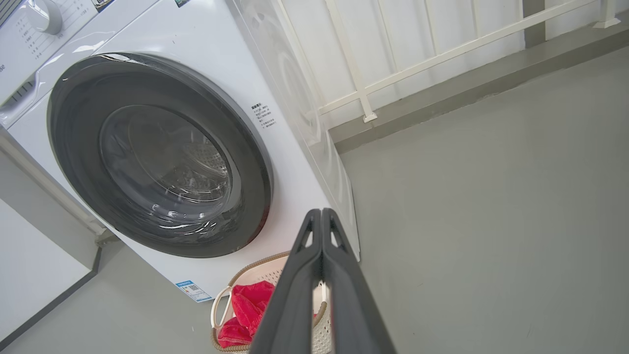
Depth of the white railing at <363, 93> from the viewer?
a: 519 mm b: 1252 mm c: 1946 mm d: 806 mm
b

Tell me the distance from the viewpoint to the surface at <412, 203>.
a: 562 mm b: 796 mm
b

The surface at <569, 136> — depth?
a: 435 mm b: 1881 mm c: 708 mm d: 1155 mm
c

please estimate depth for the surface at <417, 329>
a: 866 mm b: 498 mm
b

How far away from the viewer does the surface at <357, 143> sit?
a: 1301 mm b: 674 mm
a

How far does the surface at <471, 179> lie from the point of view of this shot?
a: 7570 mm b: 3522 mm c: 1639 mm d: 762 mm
d

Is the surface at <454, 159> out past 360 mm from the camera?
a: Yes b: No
a

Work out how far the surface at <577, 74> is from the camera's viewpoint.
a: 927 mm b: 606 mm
a

